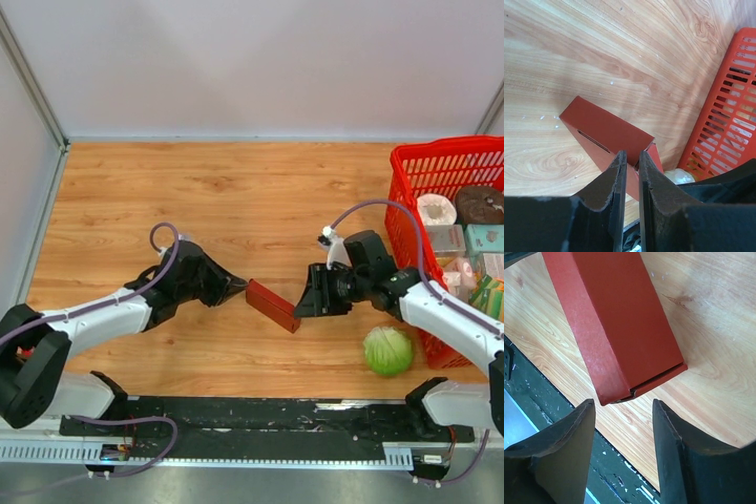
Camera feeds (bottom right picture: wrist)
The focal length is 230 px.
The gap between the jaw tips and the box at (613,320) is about 58 millimeters.
